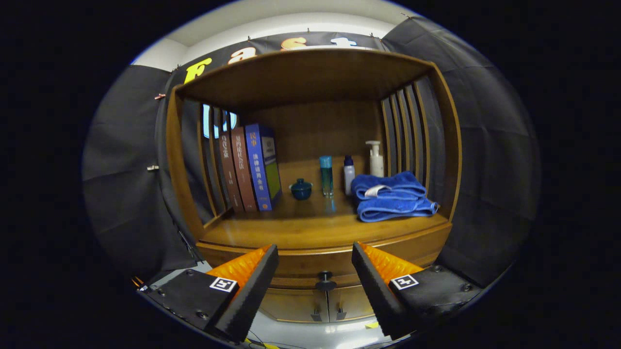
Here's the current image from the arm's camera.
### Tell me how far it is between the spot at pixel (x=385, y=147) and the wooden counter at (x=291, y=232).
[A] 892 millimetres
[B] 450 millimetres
[B]

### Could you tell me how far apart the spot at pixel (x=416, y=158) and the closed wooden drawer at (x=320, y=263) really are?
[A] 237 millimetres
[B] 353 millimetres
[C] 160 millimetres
[B]

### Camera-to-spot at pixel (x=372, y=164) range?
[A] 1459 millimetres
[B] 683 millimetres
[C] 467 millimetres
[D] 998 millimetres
[C]

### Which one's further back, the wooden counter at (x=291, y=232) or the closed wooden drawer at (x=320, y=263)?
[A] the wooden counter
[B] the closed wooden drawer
[A]

